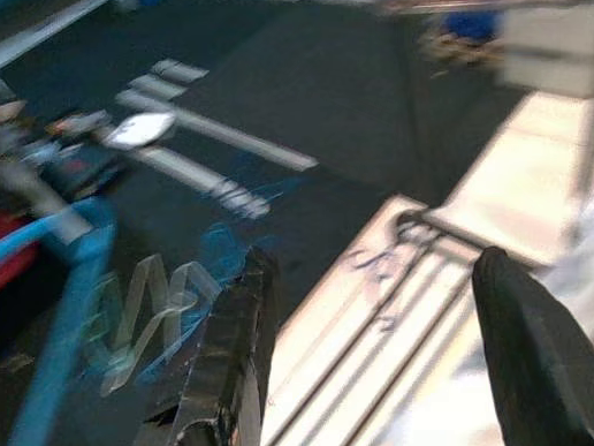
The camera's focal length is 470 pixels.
Can you tell how far the spot at (495,326) is from the camera? Roughly is fine. 3 inches.
Can you tell how far the spot at (389,284) is from the camera? Roughly is fine. 42 inches.
Can you tell how far the spot at (502,323) is from the camera? Roughly is fine. 3 inches.
Can you tell how far the spot at (362,302) is from the camera? Roughly is fine. 41 inches.
